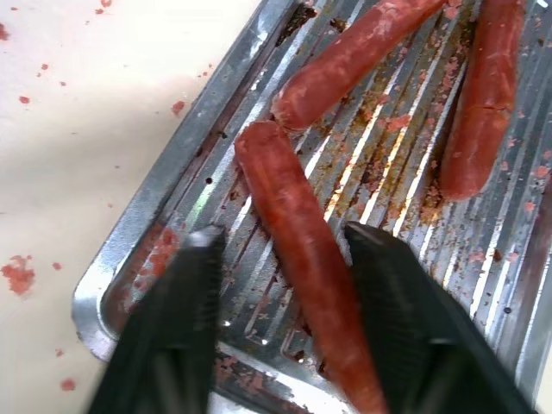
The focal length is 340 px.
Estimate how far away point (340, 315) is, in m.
0.10
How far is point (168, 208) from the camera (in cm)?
11.0
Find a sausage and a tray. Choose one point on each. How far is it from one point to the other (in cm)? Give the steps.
Sausage: at (324, 81), depth ≈ 11.5 cm
Tray: at (371, 166), depth ≈ 12.8 cm
Difference across the image ≈ 3.3 cm
Depth difference = 12.8 − 11.5 = 1.3 cm
Straight-line distance = √(difference across the image² + depth difference²) = √(3.3² + 1.3²) = 3.5 cm
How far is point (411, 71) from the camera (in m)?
0.14
